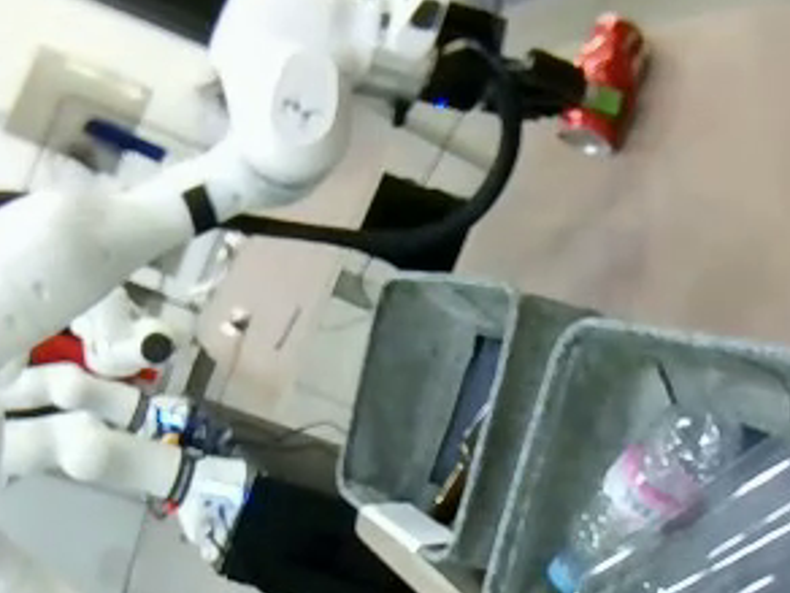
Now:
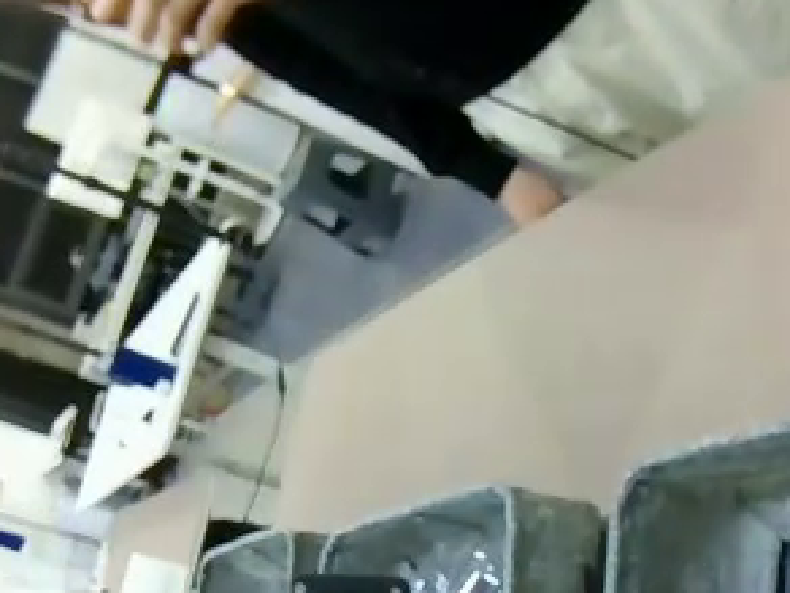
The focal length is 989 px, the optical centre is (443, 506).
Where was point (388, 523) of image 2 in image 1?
[665, 340]
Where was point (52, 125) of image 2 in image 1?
out of view
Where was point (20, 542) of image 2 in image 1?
[162, 154]
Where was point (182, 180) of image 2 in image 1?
out of view
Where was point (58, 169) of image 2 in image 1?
out of view
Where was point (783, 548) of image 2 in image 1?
out of view
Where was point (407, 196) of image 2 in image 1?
out of view
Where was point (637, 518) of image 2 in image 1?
out of view
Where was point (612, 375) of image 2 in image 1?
out of view
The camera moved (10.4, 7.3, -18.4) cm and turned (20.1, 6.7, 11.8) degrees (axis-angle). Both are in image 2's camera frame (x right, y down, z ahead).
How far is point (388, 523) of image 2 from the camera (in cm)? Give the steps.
Same point in image 1: (665, 340)
Lens distortion: small
Without the rotation = (665, 340) rotated by (-20.1, -6.7, -11.8) degrees = (543, 659)
Parallax in x = 543 − 388 = 155 px
Pixels from centre = 543 − 443 = 100 px
Depth = (focal length × move right − pixels from centre × move ahead) / parallax = (989 × 10.4 − 100 × (-18.4)) / 155 = (10285.6 − (-1840)) / 155 = 12125.6 / 155 = 78.2 cm
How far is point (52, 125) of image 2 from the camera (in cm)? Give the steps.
Same point in image 1: out of view, so can't triangulate
Depth by eye ≈ 490.9 cm
